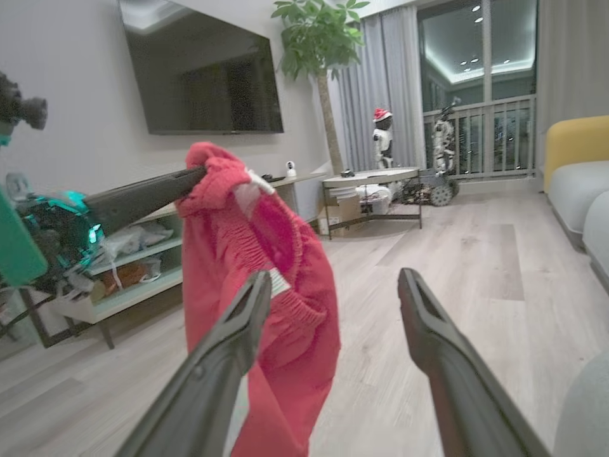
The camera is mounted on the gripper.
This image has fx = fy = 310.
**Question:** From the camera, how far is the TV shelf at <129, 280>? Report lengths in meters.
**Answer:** 1.660 m

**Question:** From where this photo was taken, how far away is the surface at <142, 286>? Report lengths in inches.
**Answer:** 63.8 in

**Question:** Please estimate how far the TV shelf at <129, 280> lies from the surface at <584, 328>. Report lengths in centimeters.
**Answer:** 192.7 cm

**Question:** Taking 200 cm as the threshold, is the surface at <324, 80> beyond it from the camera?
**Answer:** yes

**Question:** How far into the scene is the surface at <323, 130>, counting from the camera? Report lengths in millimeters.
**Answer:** 3429 mm

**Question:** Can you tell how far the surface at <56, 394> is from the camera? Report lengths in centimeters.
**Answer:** 115.4 cm

